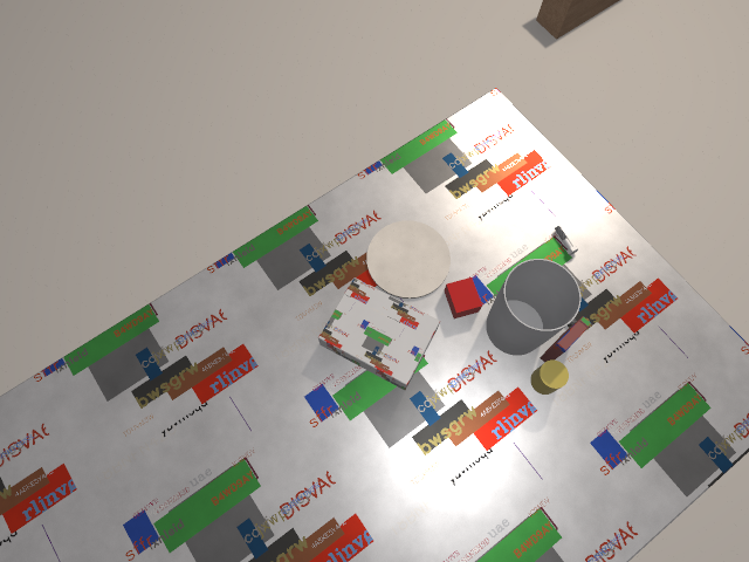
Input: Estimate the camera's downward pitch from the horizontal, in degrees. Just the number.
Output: 69
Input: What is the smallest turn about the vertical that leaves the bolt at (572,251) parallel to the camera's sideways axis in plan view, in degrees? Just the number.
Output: 64
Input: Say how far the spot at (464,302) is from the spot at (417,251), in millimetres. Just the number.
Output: 93
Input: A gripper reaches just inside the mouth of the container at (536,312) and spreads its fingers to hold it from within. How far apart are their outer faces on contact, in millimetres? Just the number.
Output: 75
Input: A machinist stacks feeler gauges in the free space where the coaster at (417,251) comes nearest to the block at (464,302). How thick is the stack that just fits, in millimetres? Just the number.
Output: 8
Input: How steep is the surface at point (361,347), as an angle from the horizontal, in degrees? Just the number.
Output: 0
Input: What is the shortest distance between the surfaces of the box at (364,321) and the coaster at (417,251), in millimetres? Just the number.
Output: 12
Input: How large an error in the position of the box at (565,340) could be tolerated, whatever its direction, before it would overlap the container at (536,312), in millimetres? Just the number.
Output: 7
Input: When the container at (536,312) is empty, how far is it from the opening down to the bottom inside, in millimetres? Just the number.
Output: 116
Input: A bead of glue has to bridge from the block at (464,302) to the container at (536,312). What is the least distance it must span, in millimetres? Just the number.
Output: 10
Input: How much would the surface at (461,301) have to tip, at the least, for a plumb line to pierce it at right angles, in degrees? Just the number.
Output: 0
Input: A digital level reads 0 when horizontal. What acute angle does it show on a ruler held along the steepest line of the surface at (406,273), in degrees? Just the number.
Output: 0
